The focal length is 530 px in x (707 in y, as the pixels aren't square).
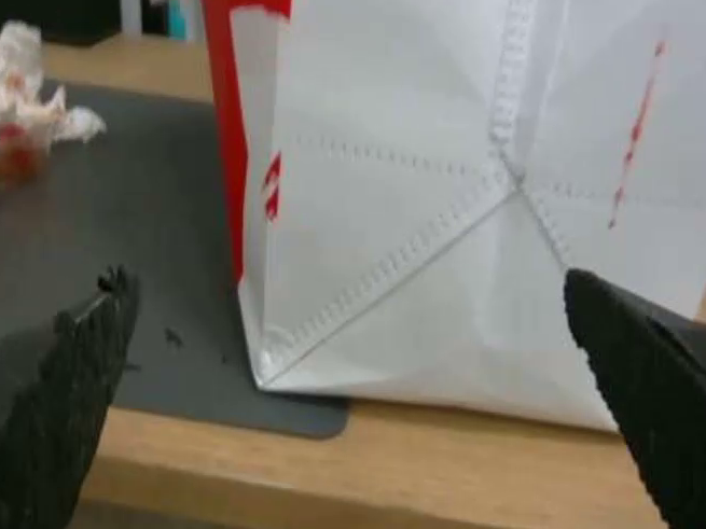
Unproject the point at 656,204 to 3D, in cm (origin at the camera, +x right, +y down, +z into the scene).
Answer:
(12.6, -1.9, 22.6)

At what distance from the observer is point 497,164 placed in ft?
0.71

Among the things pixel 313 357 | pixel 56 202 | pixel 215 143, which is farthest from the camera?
pixel 215 143

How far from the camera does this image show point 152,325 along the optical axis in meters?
0.28

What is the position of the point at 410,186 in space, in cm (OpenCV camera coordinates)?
(2.3, -2.4, 22.2)

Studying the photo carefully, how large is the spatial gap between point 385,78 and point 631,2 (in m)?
0.09

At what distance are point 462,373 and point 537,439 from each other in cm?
5.5

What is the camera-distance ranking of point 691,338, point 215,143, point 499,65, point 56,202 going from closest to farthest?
point 691,338, point 499,65, point 56,202, point 215,143

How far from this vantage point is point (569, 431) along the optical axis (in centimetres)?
27.8

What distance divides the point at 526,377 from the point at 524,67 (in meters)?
0.11

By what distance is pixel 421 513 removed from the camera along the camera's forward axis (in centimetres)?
23.0

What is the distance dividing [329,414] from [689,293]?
0.554ft

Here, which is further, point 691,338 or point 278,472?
point 278,472

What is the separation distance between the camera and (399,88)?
212 millimetres

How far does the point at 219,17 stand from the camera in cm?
24.4

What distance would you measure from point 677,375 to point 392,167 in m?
0.14

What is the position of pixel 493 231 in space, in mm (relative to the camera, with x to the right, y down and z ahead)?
(59, -10, 226)

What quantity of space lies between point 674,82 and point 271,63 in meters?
0.16

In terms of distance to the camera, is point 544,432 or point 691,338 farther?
point 544,432

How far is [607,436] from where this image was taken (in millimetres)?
279

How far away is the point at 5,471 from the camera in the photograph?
0.07 metres

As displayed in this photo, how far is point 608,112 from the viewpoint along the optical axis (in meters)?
0.21
